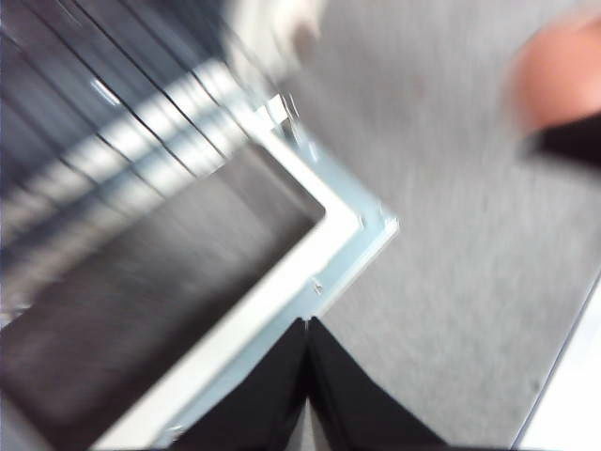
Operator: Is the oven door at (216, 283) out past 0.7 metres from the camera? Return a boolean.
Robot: False
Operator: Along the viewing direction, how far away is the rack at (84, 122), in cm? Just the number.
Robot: 31.6
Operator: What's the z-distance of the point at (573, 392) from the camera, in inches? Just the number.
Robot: 14.8
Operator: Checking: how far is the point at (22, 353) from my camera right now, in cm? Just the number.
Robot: 27.5
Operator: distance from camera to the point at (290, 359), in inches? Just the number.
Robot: 3.7
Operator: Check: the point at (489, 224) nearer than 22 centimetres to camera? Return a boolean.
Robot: False
